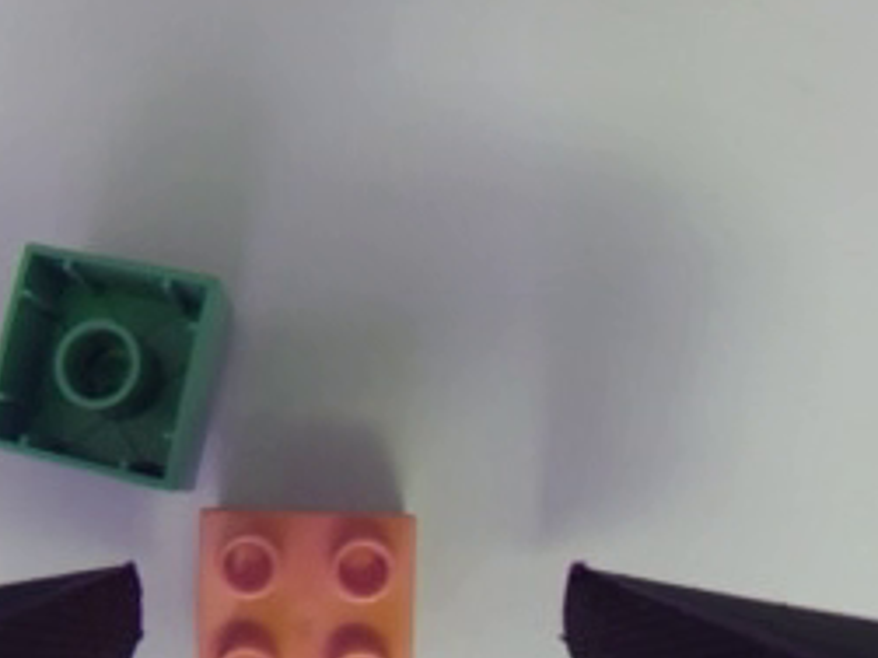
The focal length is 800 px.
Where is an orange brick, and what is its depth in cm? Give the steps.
Position in the image: (309, 614)
Edges: (197, 614), (411, 614)
Apparent span = 411 - 197 = 214 px
Actual span ≈ 3.1 cm
Distance = focal length × actual span / apparent span = 800 × 3.1 / 214 = 11.6 cm
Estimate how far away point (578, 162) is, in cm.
14.3
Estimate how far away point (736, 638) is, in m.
0.07
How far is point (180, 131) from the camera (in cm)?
14.0
